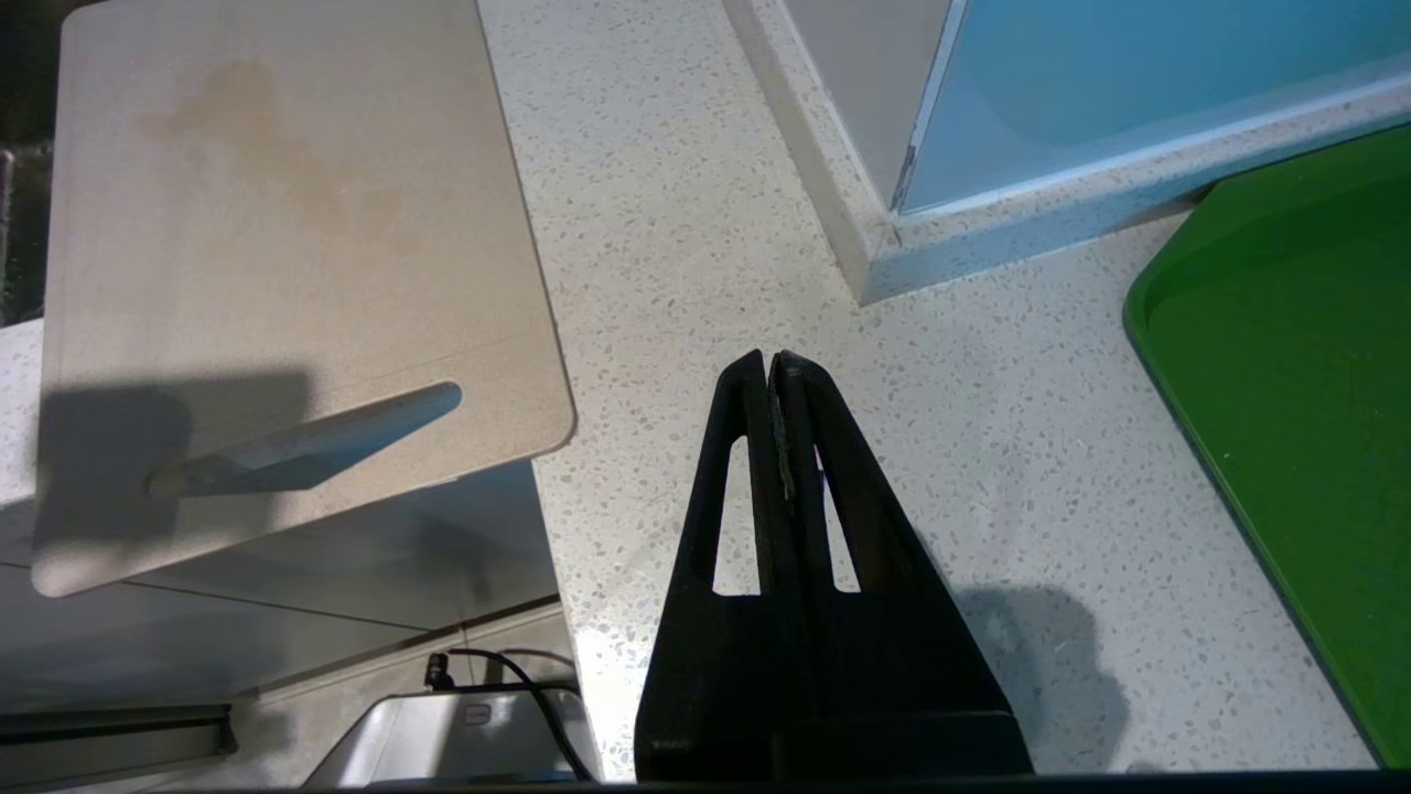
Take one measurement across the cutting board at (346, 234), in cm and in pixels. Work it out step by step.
Actual size ≈ 25.2 cm
Edges: (47, 307), (521, 192)
Apparent size = √((521 - 47)² + (307 - 192)²) = 488 px
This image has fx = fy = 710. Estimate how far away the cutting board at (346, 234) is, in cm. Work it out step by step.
Depth = focal length × actual size / apparent size = 710 × 25.2 / 488 = 36.7 cm
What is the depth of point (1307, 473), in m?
0.29
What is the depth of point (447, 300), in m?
0.35
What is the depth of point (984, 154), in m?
0.28
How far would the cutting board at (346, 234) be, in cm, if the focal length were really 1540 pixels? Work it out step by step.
Depth = focal length × actual size / apparent size = 1540 × 25.2 / 488 = 79.5 cm
